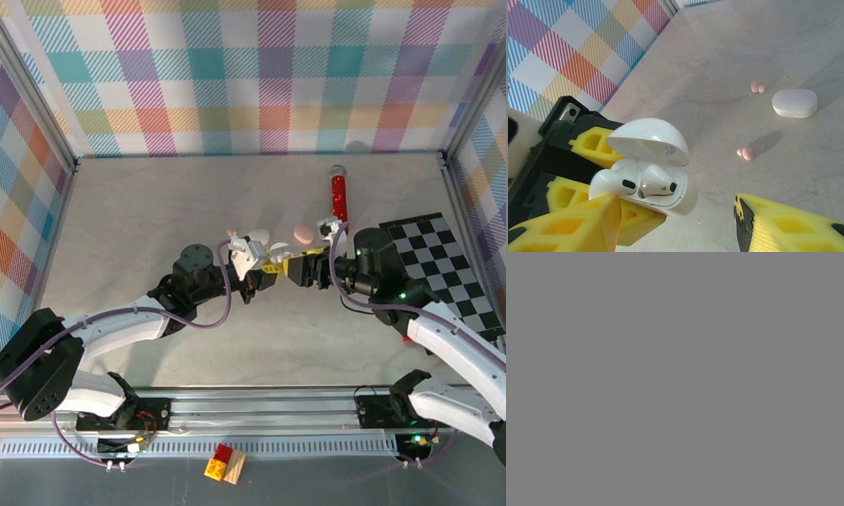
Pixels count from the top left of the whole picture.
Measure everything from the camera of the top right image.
jaw tip to the white pebble-shaped case @ [794, 102] distance: 0.28 m
